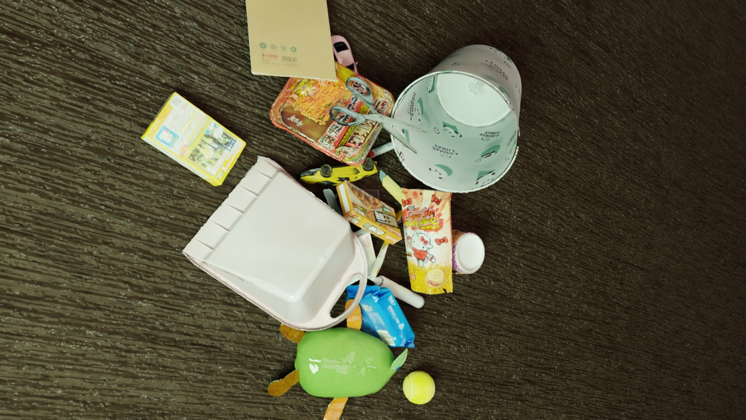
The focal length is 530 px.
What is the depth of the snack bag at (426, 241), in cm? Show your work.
Opposite edges: (426, 189), (428, 294)
True size ≈ 20.8 cm
Apparent size = sqrt((428 - 426)^2 + (294 - 189)^2) = 105 px
Distance = focal length * true size / apparent size = 530 * 20.8 / 105 = 105.0 cm
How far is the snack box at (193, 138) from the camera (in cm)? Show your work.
Opposite edges: (157, 113), (233, 165)
True size ≈ 14.9 cm
Apparent size = sqrt((233 - 157)^2 + (165 - 113)^2) = 92 px
Distance = focal length * true size / apparent size = 530 * 14.9 / 92 = 85.8 cm
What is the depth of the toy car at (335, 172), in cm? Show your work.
Opposite edges: (300, 179), (376, 167)
True size ≈ 14.3 cm
Apparent size = sqrt((376 - 300)^2 + (179 - 167)^2) = 77 px
Distance = focal length * true size / apparent size = 530 * 14.3 / 77 = 98.4 cm
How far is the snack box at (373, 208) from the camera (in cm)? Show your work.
Opposite edges: (337, 195), (401, 232)
True size ≈ 13.7 cm
Apparent size = sqrt((401 - 337)^2 + (232 - 195)^2) = 74 px
Distance = focal length * true size / apparent size = 530 * 13.7 / 74 = 98.1 cm
